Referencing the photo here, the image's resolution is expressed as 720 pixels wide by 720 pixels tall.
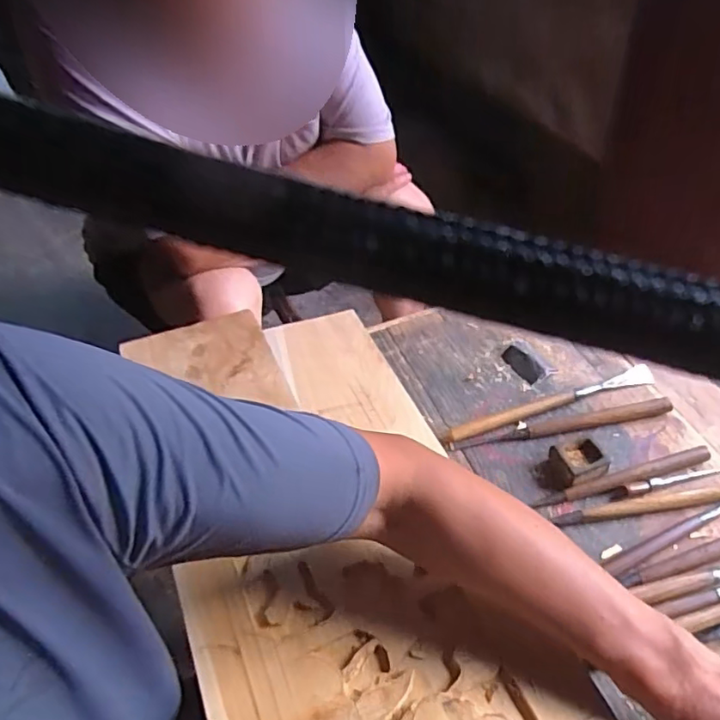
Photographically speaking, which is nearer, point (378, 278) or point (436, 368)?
point (436, 368)

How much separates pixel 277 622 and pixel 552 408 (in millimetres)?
378

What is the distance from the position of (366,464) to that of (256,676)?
195 mm

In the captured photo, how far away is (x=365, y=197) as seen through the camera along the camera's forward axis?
0.969 meters

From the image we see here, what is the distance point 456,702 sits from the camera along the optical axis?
0.368 m

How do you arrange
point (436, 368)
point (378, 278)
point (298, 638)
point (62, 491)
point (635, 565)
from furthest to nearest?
1. point (378, 278)
2. point (436, 368)
3. point (635, 565)
4. point (298, 638)
5. point (62, 491)

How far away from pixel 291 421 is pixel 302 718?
22.0 cm

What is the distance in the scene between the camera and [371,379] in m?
0.622

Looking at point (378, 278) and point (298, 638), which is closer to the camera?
point (298, 638)

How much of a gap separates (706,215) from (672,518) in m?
1.910

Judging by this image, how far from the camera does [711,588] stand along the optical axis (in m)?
0.437

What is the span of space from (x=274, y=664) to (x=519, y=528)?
0.213 metres

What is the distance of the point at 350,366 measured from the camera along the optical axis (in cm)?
63.7

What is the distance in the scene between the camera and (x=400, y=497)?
36.7 centimetres

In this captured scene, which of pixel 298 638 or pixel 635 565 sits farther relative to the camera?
pixel 635 565

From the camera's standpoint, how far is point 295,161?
0.929 m

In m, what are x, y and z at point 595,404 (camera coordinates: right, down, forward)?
(0.278, 0.053, 0.622)

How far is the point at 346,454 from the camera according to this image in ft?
1.131

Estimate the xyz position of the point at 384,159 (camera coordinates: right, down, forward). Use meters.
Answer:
(0.048, -0.305, 0.931)

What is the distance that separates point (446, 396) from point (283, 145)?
0.481m

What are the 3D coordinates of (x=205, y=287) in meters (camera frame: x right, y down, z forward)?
(-0.201, -0.091, 0.832)

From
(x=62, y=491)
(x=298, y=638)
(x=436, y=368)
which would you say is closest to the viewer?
(x=62, y=491)

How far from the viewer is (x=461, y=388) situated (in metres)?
0.672
